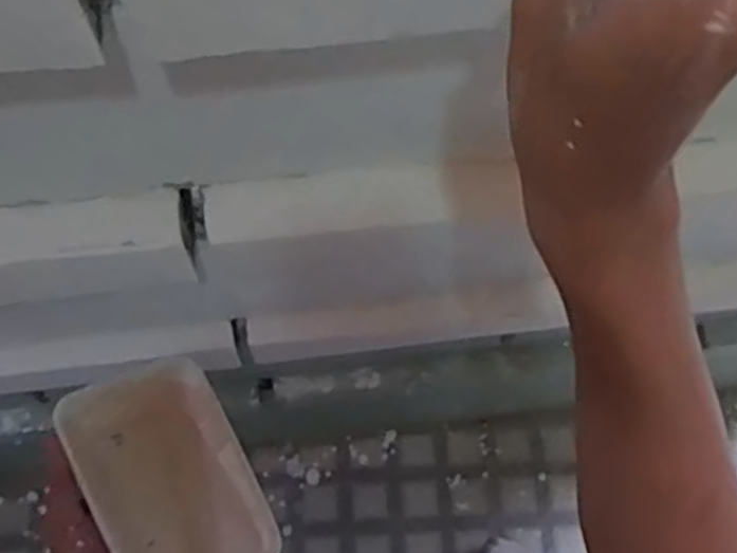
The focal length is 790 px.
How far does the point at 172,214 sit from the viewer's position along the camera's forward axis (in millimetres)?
556

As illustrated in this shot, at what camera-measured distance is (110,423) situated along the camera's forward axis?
22.44 inches

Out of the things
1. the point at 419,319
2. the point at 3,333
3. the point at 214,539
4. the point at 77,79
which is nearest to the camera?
the point at 77,79

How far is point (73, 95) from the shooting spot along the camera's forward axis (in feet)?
1.575

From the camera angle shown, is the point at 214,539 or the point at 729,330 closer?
the point at 214,539

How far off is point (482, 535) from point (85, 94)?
128.6 centimetres

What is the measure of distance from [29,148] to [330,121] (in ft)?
0.660

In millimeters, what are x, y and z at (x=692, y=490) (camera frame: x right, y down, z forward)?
(138, 91, 336)

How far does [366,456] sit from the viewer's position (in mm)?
1566

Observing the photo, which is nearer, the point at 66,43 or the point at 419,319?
the point at 66,43

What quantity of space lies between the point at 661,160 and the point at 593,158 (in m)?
0.023

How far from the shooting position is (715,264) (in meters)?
0.860

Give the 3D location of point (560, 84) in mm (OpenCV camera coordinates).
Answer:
(59, -59, 245)

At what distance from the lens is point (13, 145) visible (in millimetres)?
508

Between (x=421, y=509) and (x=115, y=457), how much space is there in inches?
42.18

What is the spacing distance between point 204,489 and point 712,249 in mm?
583

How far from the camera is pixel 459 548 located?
1529 millimetres

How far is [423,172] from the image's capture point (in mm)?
577

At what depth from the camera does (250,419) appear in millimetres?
1486

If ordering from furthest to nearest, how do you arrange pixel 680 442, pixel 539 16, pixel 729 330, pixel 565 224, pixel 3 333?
pixel 729 330, pixel 3 333, pixel 680 442, pixel 565 224, pixel 539 16

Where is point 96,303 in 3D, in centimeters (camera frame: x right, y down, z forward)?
(-24.8, 2.5, 71.0)

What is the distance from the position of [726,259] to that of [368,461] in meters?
0.893
